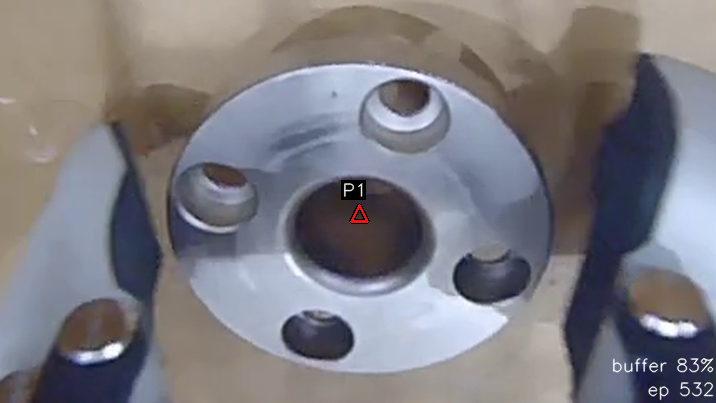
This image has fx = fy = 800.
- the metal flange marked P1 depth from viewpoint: 0.120 metres
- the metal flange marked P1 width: 0.052 metres
